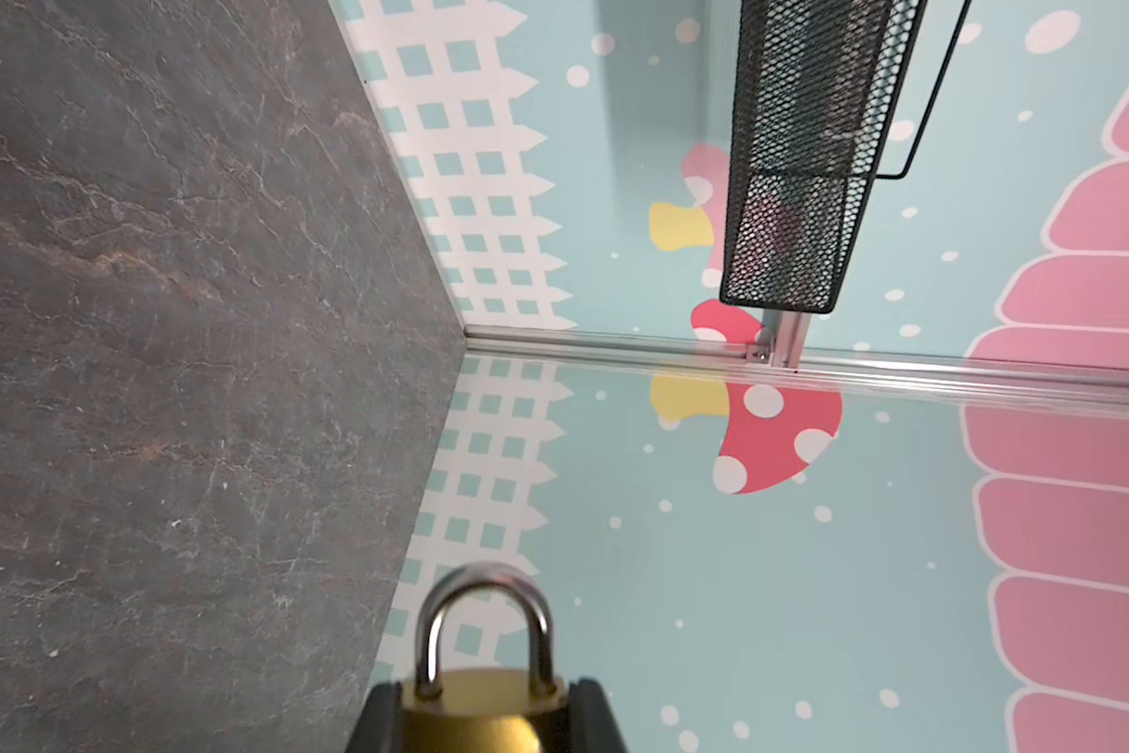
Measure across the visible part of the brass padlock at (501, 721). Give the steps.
Actual size ≈ 2.2 cm
Opposite edges: (403, 721), (567, 722)
Size in pixels = √((567 − 403)² + (722 − 721)²) = 164 px
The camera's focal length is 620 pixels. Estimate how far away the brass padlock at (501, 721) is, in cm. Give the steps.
Depth = focal length × actual size / size in pixels = 620 × 2.2 / 164 = 8.3 cm
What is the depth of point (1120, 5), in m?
0.44
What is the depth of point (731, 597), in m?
0.70
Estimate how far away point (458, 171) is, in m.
0.71
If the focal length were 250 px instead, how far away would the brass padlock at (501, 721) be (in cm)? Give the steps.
Depth = focal length × actual size / size in pixels = 250 × 2.2 / 164 = 3.4 cm
